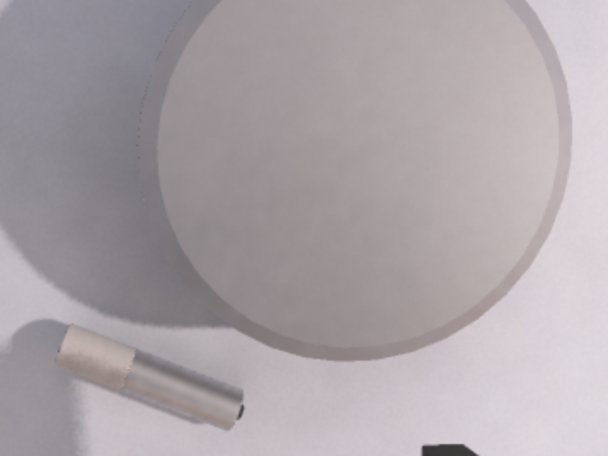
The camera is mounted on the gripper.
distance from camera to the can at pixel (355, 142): 0.19 meters
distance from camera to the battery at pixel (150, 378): 0.22 meters
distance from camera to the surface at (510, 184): 0.19 meters
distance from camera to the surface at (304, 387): 0.23 meters
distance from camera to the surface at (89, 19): 0.22 meters
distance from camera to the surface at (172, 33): 0.19 meters
